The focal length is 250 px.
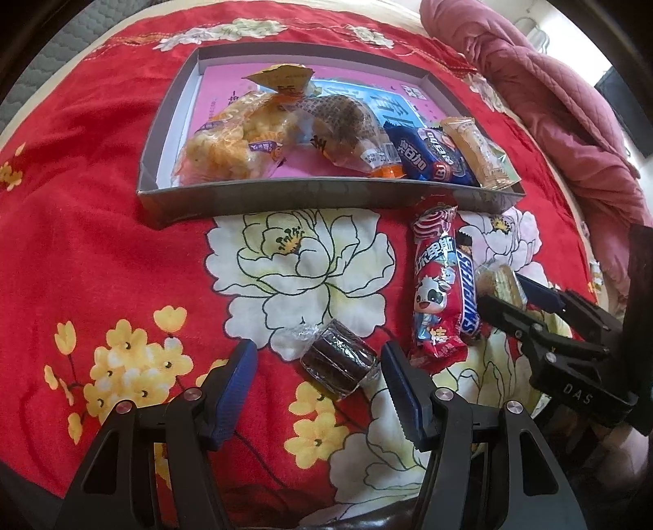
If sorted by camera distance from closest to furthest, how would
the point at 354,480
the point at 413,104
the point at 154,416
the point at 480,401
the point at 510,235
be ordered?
the point at 154,416 → the point at 354,480 → the point at 480,401 → the point at 510,235 → the point at 413,104

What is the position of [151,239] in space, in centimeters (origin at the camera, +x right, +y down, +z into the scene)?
(-8.8, -2.1, 10.8)

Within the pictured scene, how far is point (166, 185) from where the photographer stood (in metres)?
0.12

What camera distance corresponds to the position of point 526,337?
108mm

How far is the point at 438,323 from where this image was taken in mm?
120

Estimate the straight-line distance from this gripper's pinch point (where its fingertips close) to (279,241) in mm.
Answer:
60

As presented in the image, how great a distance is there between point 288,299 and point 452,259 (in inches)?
3.68

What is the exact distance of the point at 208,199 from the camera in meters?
0.11

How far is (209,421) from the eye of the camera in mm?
63

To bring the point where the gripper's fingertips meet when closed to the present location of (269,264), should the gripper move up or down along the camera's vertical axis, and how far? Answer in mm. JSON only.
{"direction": "up", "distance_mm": 42}

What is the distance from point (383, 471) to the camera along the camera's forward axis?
0.10 meters

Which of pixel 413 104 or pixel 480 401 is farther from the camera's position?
pixel 413 104

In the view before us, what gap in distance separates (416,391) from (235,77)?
11.35 inches

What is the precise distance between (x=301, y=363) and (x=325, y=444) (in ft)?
0.14

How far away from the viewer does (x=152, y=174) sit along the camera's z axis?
107 millimetres

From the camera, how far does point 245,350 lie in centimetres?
10.2

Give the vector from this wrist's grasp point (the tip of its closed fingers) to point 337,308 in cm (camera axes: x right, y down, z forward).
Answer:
(0.9, -2.0, 0.1)

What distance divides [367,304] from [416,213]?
0.07 meters

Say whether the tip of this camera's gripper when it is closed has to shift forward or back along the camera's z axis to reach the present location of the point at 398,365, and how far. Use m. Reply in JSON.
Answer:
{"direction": "back", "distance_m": 0.037}

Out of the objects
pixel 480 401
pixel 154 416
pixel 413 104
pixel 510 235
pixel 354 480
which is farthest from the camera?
pixel 413 104

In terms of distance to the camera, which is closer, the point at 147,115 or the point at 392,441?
the point at 392,441

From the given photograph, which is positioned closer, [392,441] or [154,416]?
[154,416]

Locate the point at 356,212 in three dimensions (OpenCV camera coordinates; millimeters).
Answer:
(21, -41, 150)

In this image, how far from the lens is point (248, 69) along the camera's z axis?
0.620 ft

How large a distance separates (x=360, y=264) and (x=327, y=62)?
0.850 feet

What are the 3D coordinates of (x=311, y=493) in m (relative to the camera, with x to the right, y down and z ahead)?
(-0.005, 0.102, 0.087)

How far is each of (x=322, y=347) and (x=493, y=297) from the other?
112 mm
